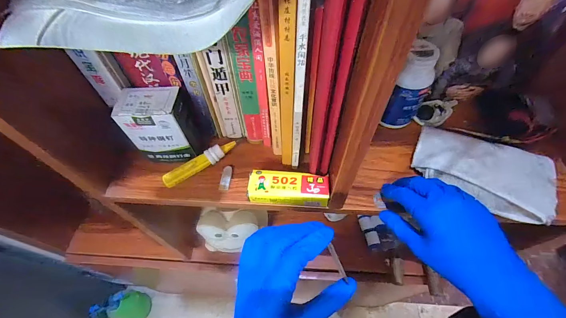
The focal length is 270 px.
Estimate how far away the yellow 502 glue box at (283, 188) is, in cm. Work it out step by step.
Edge pixels: (247, 186), (329, 192)
True size ≈ 10.5 cm
Size in pixels = √((329 − 247)² + (192 − 186)²) = 82 px
Depth = focal length × true size ÷ size in pixels = 270 × 10.5 ÷ 82 = 34.6 cm
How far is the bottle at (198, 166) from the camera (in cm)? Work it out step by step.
Edge pixels: (163, 184), (236, 141)
True size ≈ 11.6 cm
Size in pixels = √((236 − 163)² + (184 − 141)²) = 85 px
Depth = focal length × true size ÷ size in pixels = 270 × 11.6 ÷ 85 = 36.8 cm
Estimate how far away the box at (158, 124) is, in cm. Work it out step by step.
Edge pixels: (111, 117), (196, 117)
True size ≈ 11.3 cm
Size in pixels = 196 − 111 = 85 px
Depth = focal length × true size ÷ size in pixels = 270 × 11.3 ÷ 85 = 35.9 cm
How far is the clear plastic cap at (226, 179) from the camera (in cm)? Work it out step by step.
Edge pixels: (229, 165), (222, 191)
True size ≈ 3.6 cm
Size in pixels = √((229 − 222)² + (191 − 165)²) = 27 px
Depth = focal length × true size ÷ size in pixels = 270 × 3.6 ÷ 27 = 36.0 cm
